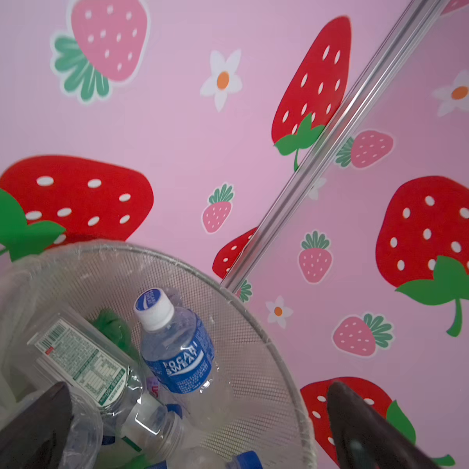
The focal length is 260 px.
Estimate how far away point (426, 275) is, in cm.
40.4
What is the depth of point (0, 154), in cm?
23.2
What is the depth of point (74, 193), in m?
0.293
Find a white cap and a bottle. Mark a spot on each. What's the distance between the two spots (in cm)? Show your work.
White cap: pixel (153, 306), depth ≈ 25.5 cm
Bottle: pixel (177, 349), depth ≈ 24.9 cm
Offset across the image ≈ 4.3 cm
Depth offset = 25.5 − 24.9 = 0.6 cm
Distance = √(offset across the image² + depth offset²) = √(4.3² + 0.6²) = 4.3 cm
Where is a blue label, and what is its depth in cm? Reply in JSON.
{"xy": [182, 372], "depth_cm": 25.1}
